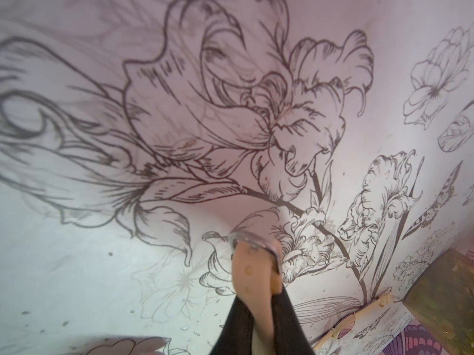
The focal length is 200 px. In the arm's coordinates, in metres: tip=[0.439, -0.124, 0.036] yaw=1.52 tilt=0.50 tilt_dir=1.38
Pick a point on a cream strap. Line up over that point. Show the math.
Cream strap: at (259, 277)
Spot straight below the gripper: (244, 249)
Error right in the picture ≈ -0.007 m (measured in the arm's xy plane; from this camera angle, the point appears right of the landing spot)
Error up in the picture ≈ 0.025 m (measured in the arm's xy plane; from this camera angle, the point appears below the landing spot)
Picture right, in the arm's axes = (cos(yaw), sin(yaw)) = (cos(1.52), sin(1.52)) = (0.051, 0.999)
Picture up, in the arm's axes = (-sin(yaw), cos(yaw)) = (-0.999, 0.051)
Move = error right * picture right + error up * picture up = -0.007 * (0.051, 0.999) + 0.025 * (-0.999, 0.051) = (-0.025, -0.006) m
Target = tip + move = (0.439, -0.124) + (-0.025, -0.006) = (0.414, -0.130) m
Distance to move = sqrt((-0.025)^2 + (-0.006)^2) = 0.026 m
Lined up to begin with (within 0.02 m)? 0.026 >= 0.02, so no
